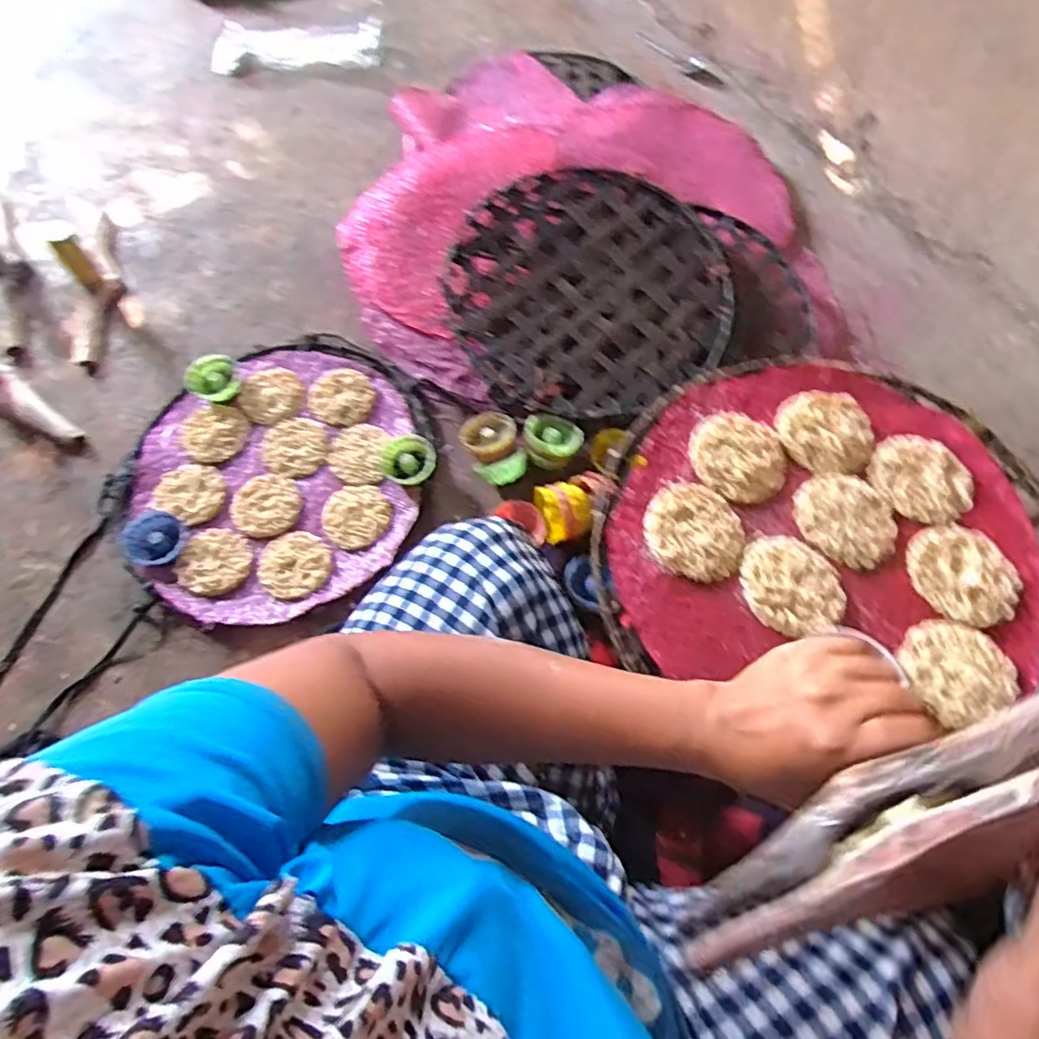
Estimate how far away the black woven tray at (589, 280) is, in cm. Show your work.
Opposite edges: (444, 294), (734, 294)
Physical size ≈ 37.0 cm
Size in the image = 734 − 444 = 290 px
Focal length ≈ 640 px
Depth = focal length × physical size / size in the image = 640 × 37.0 / 290 = 81.7 cm
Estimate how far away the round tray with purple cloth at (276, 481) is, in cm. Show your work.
Opposite edges: (127, 491), (422, 489)
Physical size ≈ 34.6 cm
Size in the image = √((422 − 127)² + (491 − 489)²) = 295 px
Depth = focal length × physical size / size in the image = 640 × 34.6 / 295 = 75.1 cm
